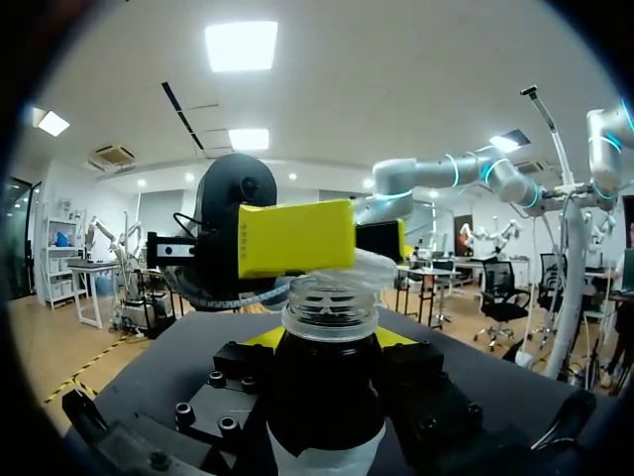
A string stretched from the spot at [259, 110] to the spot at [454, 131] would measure 8.3 ft.
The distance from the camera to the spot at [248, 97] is 5.6 ft.
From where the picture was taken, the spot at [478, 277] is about 14.1 ft away.
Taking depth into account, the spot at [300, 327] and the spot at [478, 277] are 19.3 ft apart.
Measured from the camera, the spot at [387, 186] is 1.7 ft away.
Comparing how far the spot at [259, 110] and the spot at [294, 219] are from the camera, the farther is the spot at [259, 110].
